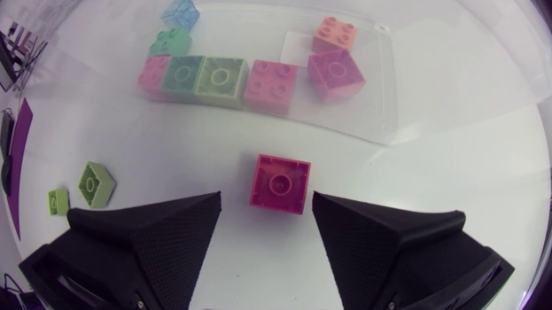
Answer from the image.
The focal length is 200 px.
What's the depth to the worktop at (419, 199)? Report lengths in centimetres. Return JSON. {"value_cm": 13.4}
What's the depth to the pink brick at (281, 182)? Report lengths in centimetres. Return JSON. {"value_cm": 12.1}
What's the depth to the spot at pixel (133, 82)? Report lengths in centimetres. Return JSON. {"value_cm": 16.3}
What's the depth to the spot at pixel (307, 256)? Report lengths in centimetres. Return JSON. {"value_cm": 13.0}
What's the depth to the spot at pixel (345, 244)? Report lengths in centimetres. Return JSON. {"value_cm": 7.7}
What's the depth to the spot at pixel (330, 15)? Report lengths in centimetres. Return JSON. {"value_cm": 16.9}
